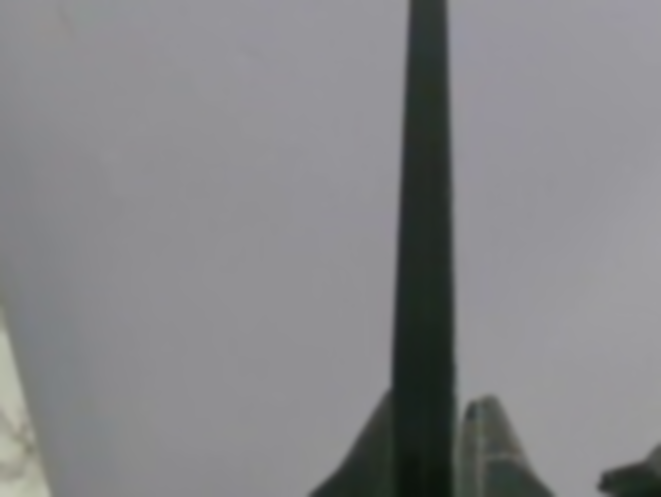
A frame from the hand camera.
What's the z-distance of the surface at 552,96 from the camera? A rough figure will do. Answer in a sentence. The picture puts the surface at 552,96 at a depth of 706 mm.
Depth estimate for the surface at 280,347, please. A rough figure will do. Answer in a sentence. In camera coordinates, the surface at 280,347 has a depth of 729 mm.
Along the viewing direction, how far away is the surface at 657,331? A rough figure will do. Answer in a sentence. Relative to the camera, the surface at 657,331 sits at a depth of 692 mm.
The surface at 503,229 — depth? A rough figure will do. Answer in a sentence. As far as I can tell, the surface at 503,229 is 709 mm from the camera.
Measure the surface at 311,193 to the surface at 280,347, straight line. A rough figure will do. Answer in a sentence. From the surface at 311,193 to the surface at 280,347 it is 112 mm.
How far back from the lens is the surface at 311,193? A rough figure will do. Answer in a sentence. Looking through the camera, the surface at 311,193 is about 729 mm away.
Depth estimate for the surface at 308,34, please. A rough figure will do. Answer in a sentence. The surface at 308,34 has a depth from the camera of 731 mm.
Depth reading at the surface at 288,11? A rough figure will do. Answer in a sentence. The range from the camera to the surface at 288,11 is 734 mm.
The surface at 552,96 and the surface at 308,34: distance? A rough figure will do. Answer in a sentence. distance from the surface at 552,96 to the surface at 308,34 is roughly 179 mm
